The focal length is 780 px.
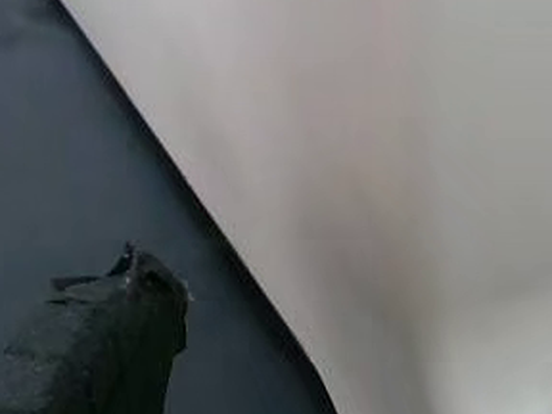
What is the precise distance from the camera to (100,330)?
82mm

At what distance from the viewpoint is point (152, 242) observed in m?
0.226

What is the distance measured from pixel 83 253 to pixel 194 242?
0.103ft

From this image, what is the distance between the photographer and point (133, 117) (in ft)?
0.921

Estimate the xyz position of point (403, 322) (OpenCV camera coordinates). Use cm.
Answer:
(1.6, 1.5, 9.8)

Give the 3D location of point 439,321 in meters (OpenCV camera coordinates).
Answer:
(0.020, 0.014, 0.095)

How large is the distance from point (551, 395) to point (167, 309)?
5.0 cm

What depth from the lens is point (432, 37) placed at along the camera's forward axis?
7.4 cm

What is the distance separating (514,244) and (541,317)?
1.1 cm

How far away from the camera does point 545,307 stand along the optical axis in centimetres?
9.3

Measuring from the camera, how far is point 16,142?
10.97 inches

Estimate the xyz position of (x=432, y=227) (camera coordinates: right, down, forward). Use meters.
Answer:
(0.018, 0.002, 0.089)

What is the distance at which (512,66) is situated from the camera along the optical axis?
77 mm

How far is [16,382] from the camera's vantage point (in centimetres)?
7.2

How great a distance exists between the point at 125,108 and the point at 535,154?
22.0cm

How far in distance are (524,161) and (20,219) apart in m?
0.190

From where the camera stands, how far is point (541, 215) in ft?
0.285
